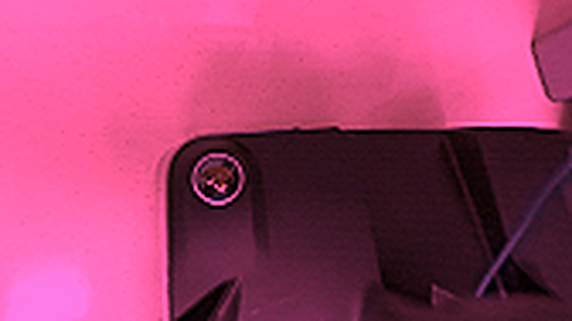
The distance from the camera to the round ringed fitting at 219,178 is 0.324 m.
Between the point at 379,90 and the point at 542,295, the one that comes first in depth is the point at 542,295.
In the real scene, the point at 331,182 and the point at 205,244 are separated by 0.157 m, point to point.
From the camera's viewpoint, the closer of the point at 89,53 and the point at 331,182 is the point at 331,182.
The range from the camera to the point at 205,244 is 0.320 m.
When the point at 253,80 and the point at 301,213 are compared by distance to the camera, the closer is the point at 301,213.
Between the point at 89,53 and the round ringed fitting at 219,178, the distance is 0.475 m.
